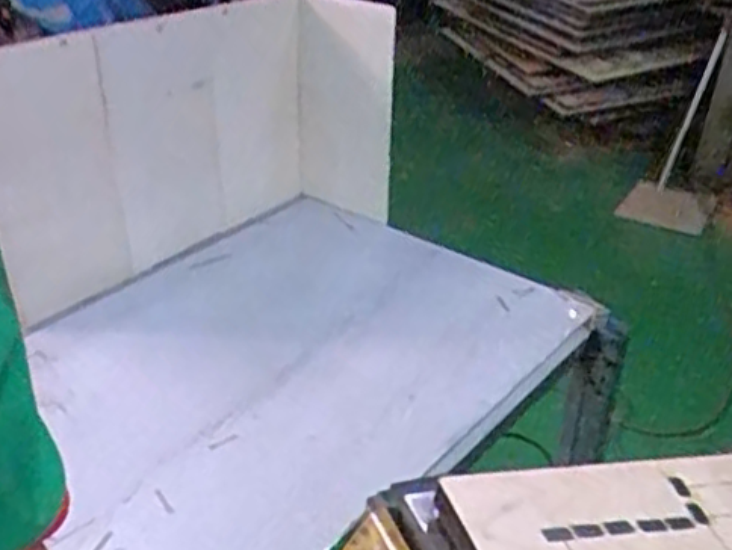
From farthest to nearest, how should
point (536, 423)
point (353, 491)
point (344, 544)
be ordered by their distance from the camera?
point (536, 423)
point (353, 491)
point (344, 544)

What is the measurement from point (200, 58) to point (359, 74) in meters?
0.261

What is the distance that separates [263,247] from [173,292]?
0.237 meters

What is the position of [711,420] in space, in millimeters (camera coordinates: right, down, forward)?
(545, 230, 1355)

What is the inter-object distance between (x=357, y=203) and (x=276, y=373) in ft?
1.633

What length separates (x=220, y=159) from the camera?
1.522 meters

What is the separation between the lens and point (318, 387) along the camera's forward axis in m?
1.215

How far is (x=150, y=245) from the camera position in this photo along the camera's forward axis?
146.2cm

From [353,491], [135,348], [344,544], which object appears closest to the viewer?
[344,544]

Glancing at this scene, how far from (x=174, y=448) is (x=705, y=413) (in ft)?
2.675

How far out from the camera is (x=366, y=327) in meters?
1.388

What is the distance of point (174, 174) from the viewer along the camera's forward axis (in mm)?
1472

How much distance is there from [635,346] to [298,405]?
21.78 inches

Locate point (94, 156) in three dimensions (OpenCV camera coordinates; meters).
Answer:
(-0.409, -0.179, 1.344)

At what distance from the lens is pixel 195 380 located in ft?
3.951

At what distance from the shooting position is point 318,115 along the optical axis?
153.5 centimetres

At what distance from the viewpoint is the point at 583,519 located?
0.551 meters

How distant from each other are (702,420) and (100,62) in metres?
1.053

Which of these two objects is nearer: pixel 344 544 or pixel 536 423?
pixel 344 544

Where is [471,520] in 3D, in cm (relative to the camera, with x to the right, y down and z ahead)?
(6.5, 15.3, 53.9)

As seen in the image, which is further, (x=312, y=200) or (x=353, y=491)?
(x=312, y=200)

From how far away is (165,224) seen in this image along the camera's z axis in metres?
1.475

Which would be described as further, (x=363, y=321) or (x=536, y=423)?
(x=536, y=423)
